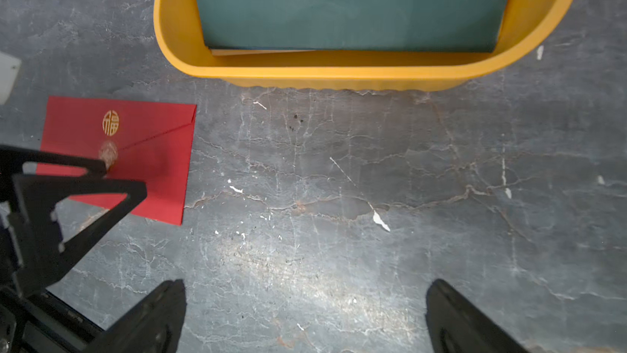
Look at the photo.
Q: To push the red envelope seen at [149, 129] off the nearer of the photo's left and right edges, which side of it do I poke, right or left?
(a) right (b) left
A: (a) right
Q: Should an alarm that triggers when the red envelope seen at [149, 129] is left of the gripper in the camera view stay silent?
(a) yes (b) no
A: (b) no
